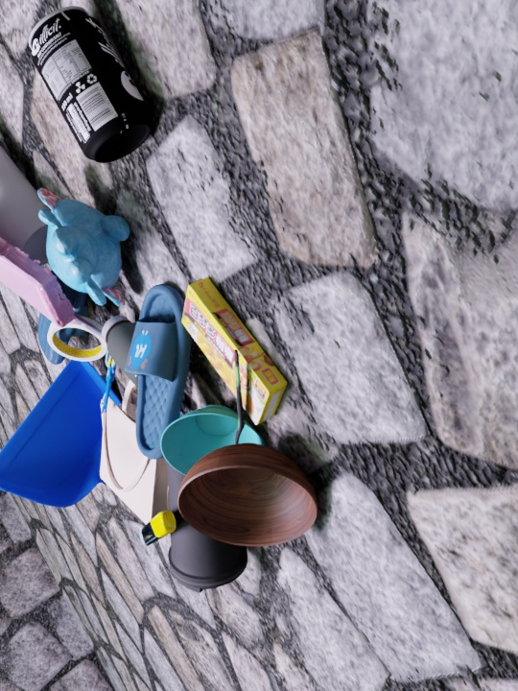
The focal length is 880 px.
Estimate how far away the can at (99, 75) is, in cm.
90.9
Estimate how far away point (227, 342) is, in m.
0.925
